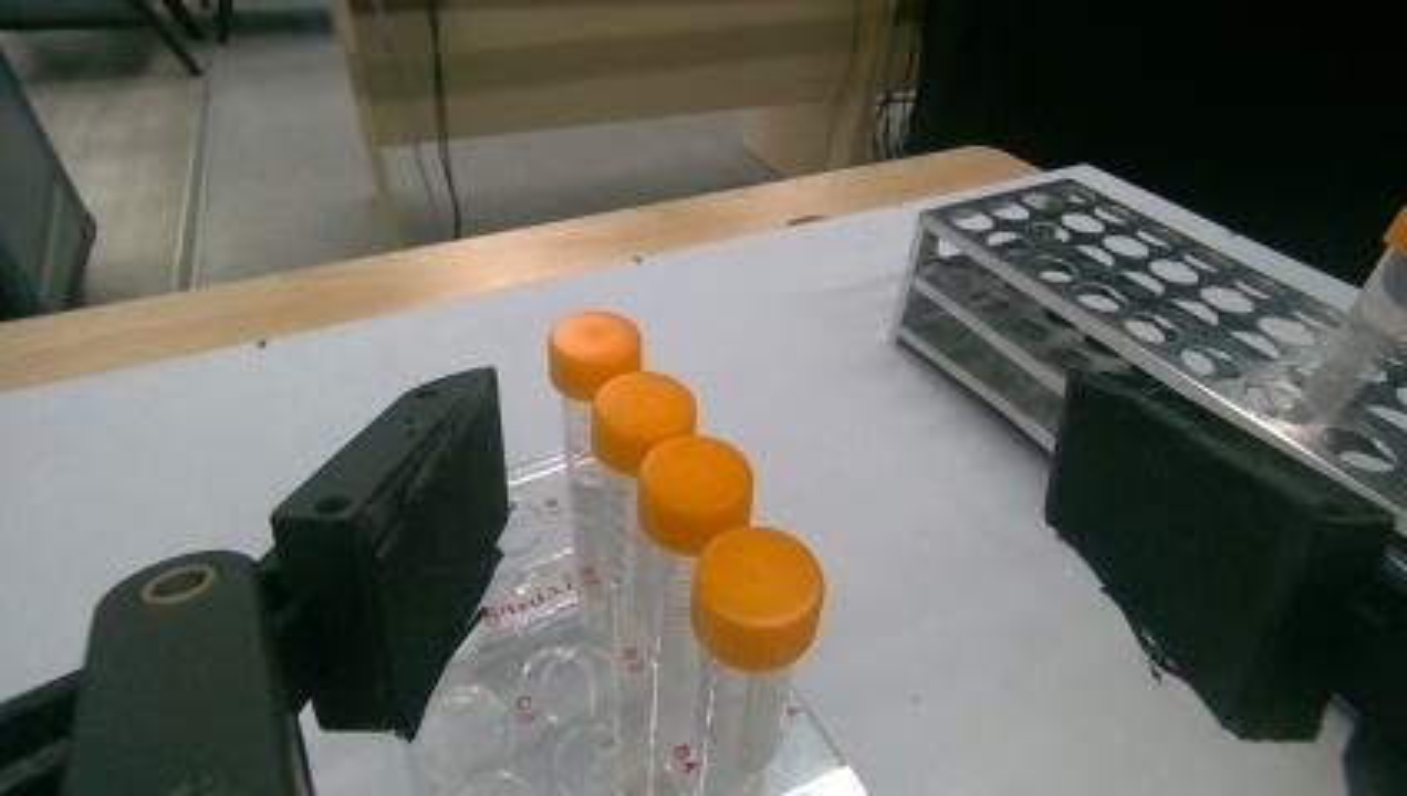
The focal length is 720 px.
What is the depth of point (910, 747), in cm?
21.4
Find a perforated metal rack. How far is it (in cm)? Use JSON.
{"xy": [1063, 280], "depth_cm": 29.2}
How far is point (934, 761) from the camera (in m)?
0.211
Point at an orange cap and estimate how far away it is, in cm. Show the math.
Location: (758, 585)
Edge pixels: (756, 529), (756, 671)
Apparent size = 671 - 529 = 142 px
Actual size ~ 2.2 cm
Depth = focal length * actual size / apparent size = 720 * 2.2 / 142 = 11.2 cm
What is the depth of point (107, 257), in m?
1.675
